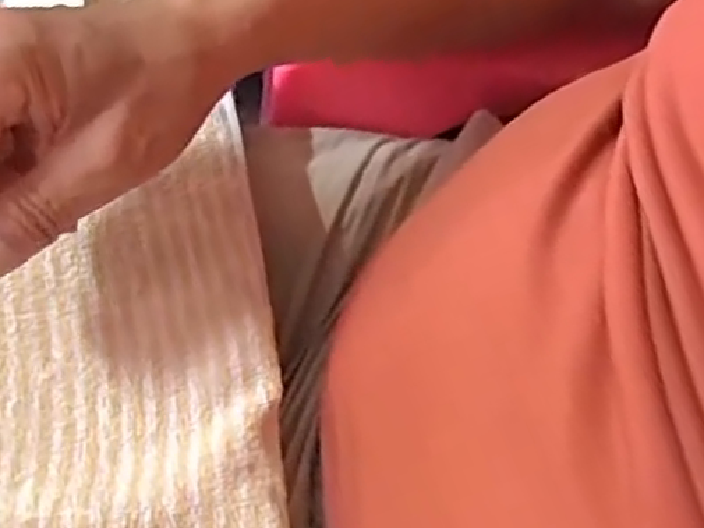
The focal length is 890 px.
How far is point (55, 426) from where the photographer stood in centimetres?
33.4

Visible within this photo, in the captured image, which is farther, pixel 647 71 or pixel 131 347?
pixel 131 347

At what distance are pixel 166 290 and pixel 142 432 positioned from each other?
0.06m

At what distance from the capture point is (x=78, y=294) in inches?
14.19

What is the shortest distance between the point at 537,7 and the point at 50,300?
266 mm

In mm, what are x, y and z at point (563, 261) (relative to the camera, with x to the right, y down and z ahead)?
(64, -1, 284)

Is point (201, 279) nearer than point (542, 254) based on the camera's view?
No

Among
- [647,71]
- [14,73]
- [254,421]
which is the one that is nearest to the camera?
[14,73]

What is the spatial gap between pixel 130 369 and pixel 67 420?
30 mm

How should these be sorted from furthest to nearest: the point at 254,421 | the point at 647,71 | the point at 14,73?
the point at 254,421 → the point at 647,71 → the point at 14,73

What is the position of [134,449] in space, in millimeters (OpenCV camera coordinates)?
(-82, 69, 333)

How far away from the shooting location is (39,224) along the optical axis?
290 mm

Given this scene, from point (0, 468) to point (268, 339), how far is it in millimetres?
112

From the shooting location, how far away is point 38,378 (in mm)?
342

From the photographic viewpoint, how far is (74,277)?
0.36 meters

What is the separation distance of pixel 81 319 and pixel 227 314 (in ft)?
0.20

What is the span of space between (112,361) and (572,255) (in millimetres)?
179

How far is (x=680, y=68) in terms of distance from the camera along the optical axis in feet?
0.95

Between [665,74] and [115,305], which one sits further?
[115,305]

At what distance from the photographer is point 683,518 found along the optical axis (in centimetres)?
23.9

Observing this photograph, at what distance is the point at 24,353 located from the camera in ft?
1.14

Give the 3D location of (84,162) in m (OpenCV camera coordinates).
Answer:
(-0.090, -0.034, 0.291)

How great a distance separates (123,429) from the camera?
336mm
